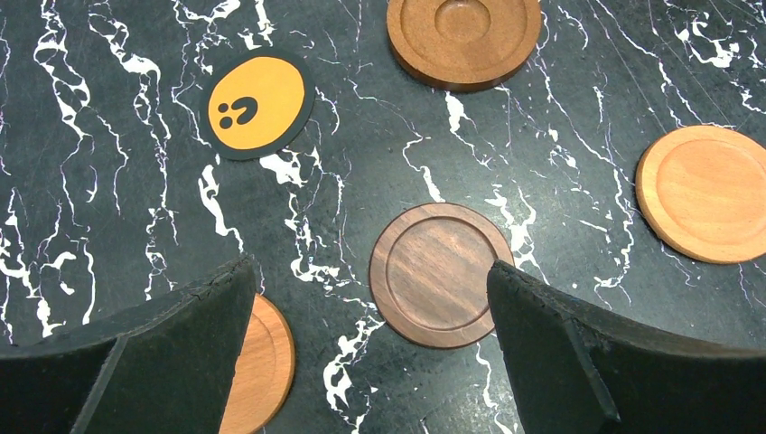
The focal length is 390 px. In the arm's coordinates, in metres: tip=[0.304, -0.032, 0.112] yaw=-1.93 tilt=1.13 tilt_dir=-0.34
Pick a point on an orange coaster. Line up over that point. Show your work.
Orange coaster: at (700, 178)
Where the gripper would land: (377, 288)
Error right in the image: about 0.205 m
Error up in the image: about 0.068 m
Image right, in the arm's axes = (cos(yaw), sin(yaw)) = (cos(-1.93), sin(-1.93)) = (-0.352, -0.936)
Image up, in the arm's axes = (-sin(yaw), cos(yaw)) = (0.936, -0.352)
Move = error right * image right + error up * image up = 0.205 * (-0.352, -0.936) + 0.068 * (0.936, -0.352) = (-0.009, -0.216) m
Target = tip + move = (0.304, -0.032) + (-0.009, -0.216) = (0.295, -0.248) m
Distance to move = sqrt((-0.009)^2 + (-0.216)^2) = 0.216 m
Lined up to begin with (within 0.02 m)? 0.216 >= 0.02, so no
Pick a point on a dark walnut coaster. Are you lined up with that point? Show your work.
Dark walnut coaster: at (440, 244)
Where the gripper would land: (377, 288)
Error right in the image: about 0.039 m
Error up in the image: about 0.027 m
Image right, in the arm's axes = (cos(yaw), sin(yaw)) = (cos(-1.93), sin(-1.93)) = (-0.352, -0.936)
Image up, in the arm's axes = (-sin(yaw), cos(yaw)) = (0.936, -0.352)
Move = error right * image right + error up * image up = 0.039 * (-0.352, -0.936) + 0.027 * (0.936, -0.352) = (0.012, -0.046) m
Target = tip + move = (0.304, -0.032) + (0.012, -0.046) = (0.316, -0.078) m
Distance to move = sqrt(0.012^2 + (-0.046)^2) = 0.048 m
Lined up (within 0.02 m)? 0.048 >= 0.02, so no
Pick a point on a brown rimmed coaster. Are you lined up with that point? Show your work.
Brown rimmed coaster: at (463, 41)
Where the gripper would land: (377, 288)
Error right in the image: about 0.061 m
Error up in the image: about 0.174 m
Image right, in the arm's axes = (cos(yaw), sin(yaw)) = (cos(-1.93), sin(-1.93)) = (-0.352, -0.936)
Image up, in the arm's axes = (-sin(yaw), cos(yaw)) = (0.936, -0.352)
Move = error right * image right + error up * image up = 0.061 * (-0.352, -0.936) + 0.174 * (0.936, -0.352) = (0.141, -0.118) m
Target = tip + move = (0.304, -0.032) + (0.141, -0.118) = (0.445, -0.150) m
Distance to move = sqrt(0.141^2 + (-0.118)^2) = 0.184 m
Lined up (within 0.02 m)? 0.184 >= 0.02, so no
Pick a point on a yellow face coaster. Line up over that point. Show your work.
Yellow face coaster: at (259, 92)
Where the gripper would land: (377, 288)
Error right in the image: about -0.086 m
Error up in the image: about 0.139 m
Image right, in the arm's axes = (cos(yaw), sin(yaw)) = (cos(-1.93), sin(-1.93)) = (-0.352, -0.936)
Image up, in the arm's axes = (-sin(yaw), cos(yaw)) = (0.936, -0.352)
Move = error right * image right + error up * image up = -0.086 * (-0.352, -0.936) + 0.139 * (0.936, -0.352) = (0.160, 0.032) m
Target = tip + move = (0.304, -0.032) + (0.160, 0.032) = (0.464, 0.000) m
Distance to move = sqrt(0.160^2 + 0.032^2) = 0.163 m
Lined up to begin with (within 0.02 m)? 0.163 >= 0.02, so no
